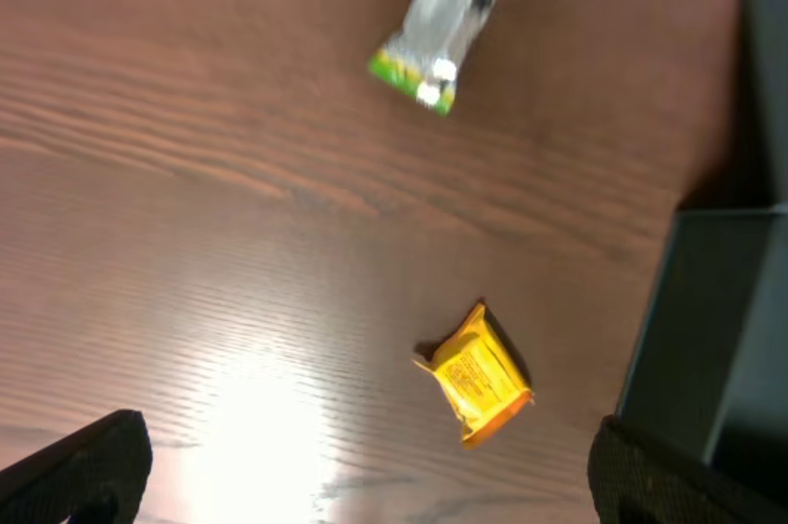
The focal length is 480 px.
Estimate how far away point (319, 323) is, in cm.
33.2
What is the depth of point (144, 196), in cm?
31.8
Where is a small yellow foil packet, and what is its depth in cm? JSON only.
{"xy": [473, 367], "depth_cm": 31.2}
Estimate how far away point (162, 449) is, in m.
0.339
